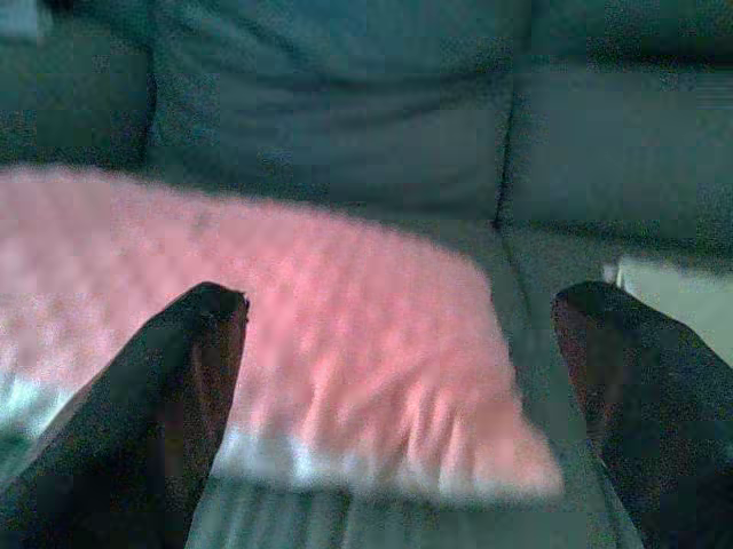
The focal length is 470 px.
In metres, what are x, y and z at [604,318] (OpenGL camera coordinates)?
(0.042, -0.009, -0.081)

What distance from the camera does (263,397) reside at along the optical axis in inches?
7.59

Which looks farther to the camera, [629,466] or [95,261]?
[95,261]

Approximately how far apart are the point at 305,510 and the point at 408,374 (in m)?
0.085

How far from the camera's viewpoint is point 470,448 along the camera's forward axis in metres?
0.206

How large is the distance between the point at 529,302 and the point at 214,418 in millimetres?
400

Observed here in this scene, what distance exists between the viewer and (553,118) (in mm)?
592

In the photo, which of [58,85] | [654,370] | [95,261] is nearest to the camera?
[654,370]

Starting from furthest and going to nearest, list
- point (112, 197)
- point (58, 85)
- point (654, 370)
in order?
point (58, 85)
point (112, 197)
point (654, 370)

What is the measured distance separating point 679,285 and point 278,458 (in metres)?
0.373

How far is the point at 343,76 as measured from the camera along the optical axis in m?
0.556

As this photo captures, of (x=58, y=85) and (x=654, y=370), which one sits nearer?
(x=654, y=370)

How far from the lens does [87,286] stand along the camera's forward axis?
0.224 m

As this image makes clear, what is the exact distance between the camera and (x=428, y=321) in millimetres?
249

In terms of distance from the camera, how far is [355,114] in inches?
22.33

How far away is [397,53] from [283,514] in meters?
0.512

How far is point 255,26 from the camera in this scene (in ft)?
1.794

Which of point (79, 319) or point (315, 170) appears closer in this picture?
point (79, 319)

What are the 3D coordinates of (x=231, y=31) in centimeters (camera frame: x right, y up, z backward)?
(-16.5, 28.9, -55.4)

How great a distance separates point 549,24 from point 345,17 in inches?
10.51

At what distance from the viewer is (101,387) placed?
0.063 metres

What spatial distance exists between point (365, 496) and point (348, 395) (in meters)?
0.070

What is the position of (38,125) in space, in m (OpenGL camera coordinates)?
(-0.349, 0.152, -0.481)
